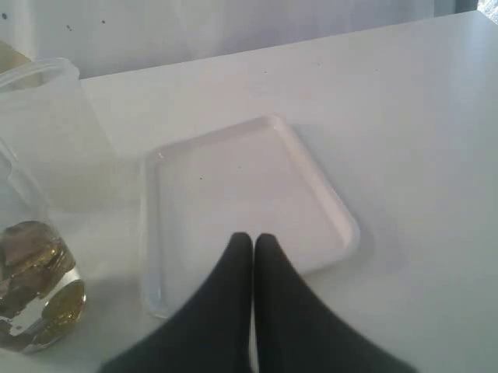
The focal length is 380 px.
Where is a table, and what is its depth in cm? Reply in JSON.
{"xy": [412, 116], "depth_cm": 46.1}
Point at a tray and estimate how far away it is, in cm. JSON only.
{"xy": [233, 179], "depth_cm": 42.7}
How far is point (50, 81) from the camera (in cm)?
34.3
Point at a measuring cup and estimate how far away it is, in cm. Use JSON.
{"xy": [35, 292], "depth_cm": 29.1}
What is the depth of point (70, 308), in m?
0.317
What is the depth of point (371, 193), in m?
0.377
